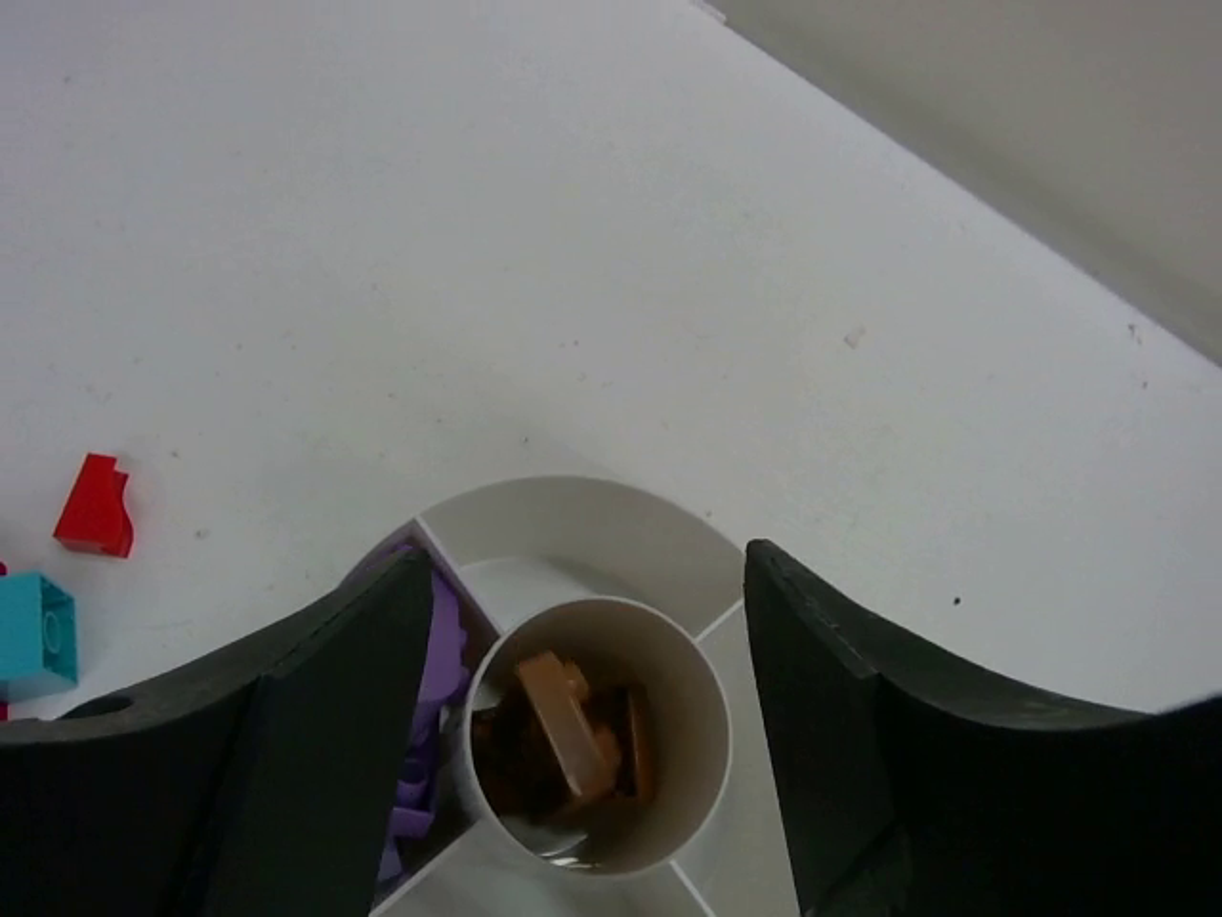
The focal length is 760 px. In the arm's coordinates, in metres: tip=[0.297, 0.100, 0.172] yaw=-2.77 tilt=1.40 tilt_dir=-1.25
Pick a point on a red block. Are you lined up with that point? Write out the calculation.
Red block: at (96, 526)
Spot straight below the gripper: (547, 624)
Offset right in the picture ≈ -0.139 m
Offset up in the picture ≈ 0.051 m
Picture right, in the arm's axes = (cos(yaw), sin(yaw)) = (cos(-2.77), sin(-2.77)) = (-0.932, -0.363)
Picture up, in the arm's axes = (-sin(yaw), cos(yaw)) = (0.363, -0.932)
Move = offset right * picture right + offset up * picture up = -0.139 * (-0.932, -0.363) + 0.051 * (0.363, -0.932) = (0.148, 0.003) m
Goal = tip + move = (0.297, 0.100) + (0.148, 0.003) = (0.445, 0.103) m
Length of the move = sqrt(0.148^2 + 0.003^2) = 0.148 m
Lined up (within 0.02 m)? 0.148 >= 0.02, so no
